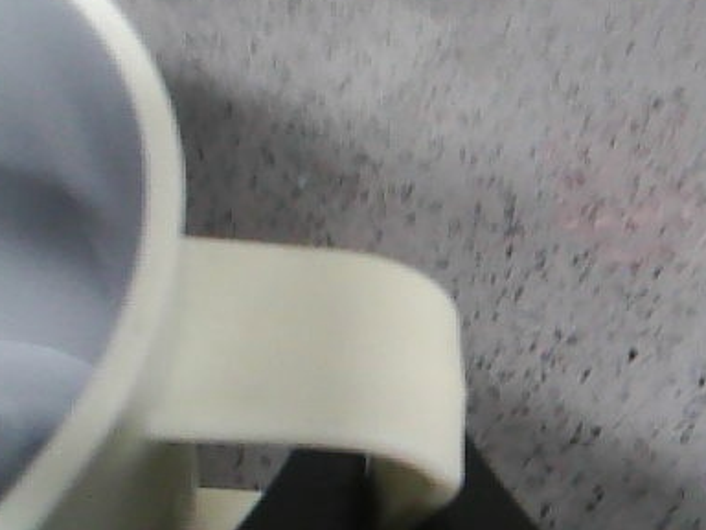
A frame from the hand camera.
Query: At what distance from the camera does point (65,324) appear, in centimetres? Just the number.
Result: 16.8
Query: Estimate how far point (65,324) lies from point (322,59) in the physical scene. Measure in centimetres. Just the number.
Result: 10.0
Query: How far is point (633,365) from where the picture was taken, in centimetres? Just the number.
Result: 19.6
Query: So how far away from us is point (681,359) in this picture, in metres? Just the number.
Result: 0.198
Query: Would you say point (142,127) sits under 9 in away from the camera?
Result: Yes.
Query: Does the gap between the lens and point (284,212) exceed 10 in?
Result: No.
